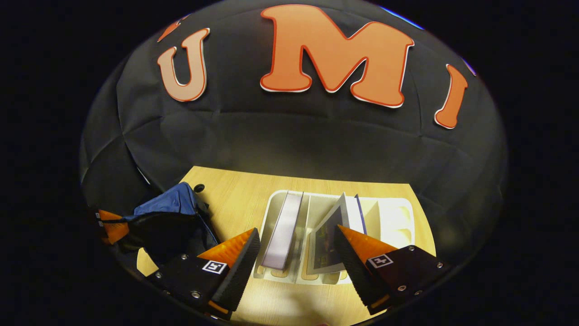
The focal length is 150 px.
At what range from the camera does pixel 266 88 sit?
0.971 feet

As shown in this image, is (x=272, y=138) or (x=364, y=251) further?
(x=272, y=138)

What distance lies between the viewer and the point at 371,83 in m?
0.237

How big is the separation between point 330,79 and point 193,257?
37.9 centimetres

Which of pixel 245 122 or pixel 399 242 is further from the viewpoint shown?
pixel 245 122

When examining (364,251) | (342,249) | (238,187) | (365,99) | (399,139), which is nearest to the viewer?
(364,251)

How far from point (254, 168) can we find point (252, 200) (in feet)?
0.507

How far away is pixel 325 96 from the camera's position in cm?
29.8

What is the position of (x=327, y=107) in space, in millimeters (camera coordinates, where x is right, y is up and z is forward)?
(89, 165, 323)

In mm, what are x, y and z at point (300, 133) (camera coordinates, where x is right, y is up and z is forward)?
(27, 109, 405)

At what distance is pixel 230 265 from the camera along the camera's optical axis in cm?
7.2

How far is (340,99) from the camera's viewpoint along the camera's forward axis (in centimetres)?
29.7

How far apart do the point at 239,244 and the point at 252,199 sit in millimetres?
406

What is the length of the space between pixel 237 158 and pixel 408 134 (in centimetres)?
61.6

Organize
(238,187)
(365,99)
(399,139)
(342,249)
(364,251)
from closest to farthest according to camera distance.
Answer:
(364,251) → (342,249) → (365,99) → (399,139) → (238,187)

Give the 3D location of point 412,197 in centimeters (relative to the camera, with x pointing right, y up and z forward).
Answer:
(54.4, -15.5, 46.5)

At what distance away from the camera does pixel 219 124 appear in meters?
0.416

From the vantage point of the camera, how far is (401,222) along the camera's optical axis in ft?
0.790

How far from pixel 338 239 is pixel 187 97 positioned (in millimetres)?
546

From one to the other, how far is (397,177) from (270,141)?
540 millimetres

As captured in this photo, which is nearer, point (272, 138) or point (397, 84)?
point (397, 84)

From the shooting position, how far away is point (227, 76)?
0.883 feet

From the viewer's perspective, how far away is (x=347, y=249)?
0.340ft
